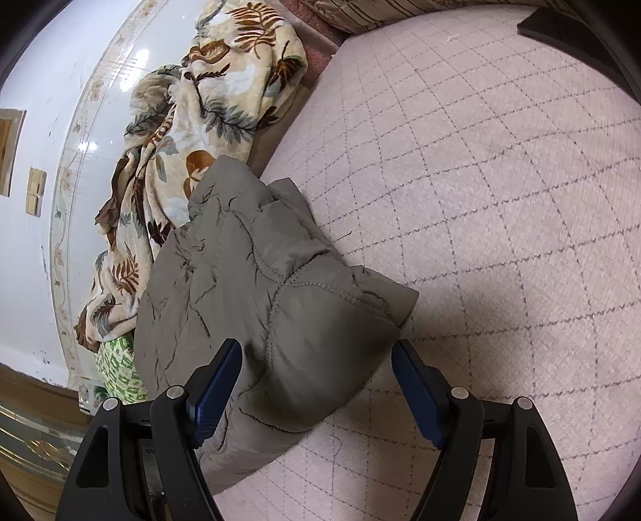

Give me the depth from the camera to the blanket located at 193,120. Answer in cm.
33.3 cm
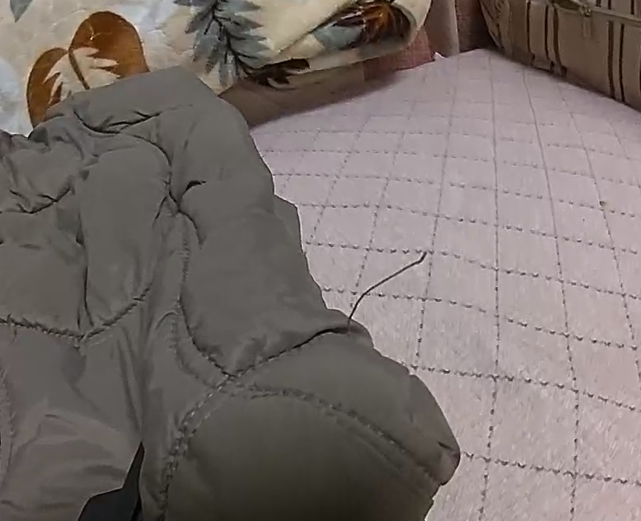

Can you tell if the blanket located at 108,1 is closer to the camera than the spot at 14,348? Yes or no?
no
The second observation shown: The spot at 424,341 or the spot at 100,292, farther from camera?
the spot at 424,341
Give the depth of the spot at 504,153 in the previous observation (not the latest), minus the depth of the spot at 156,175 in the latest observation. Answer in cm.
-8.0 cm
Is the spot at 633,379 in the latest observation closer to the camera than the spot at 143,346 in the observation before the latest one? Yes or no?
yes
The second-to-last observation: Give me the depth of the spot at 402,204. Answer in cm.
15.9 cm
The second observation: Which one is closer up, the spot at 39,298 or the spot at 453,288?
the spot at 39,298
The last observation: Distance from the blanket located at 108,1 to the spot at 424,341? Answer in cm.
35.0 cm
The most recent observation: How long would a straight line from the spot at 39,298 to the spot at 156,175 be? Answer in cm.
6.4 cm
